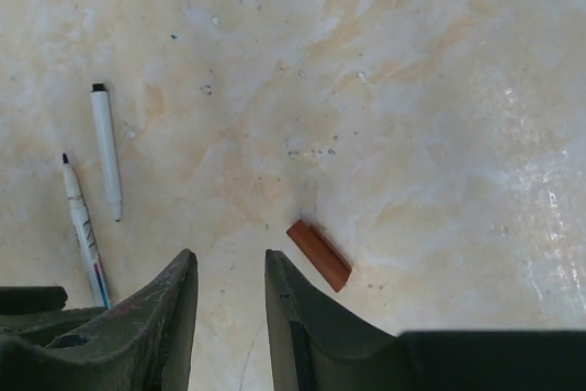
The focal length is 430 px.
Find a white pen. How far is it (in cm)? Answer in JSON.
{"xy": [98, 97], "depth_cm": 25.6}
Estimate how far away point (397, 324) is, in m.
0.226
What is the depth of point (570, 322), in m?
0.199
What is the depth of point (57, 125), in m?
0.278
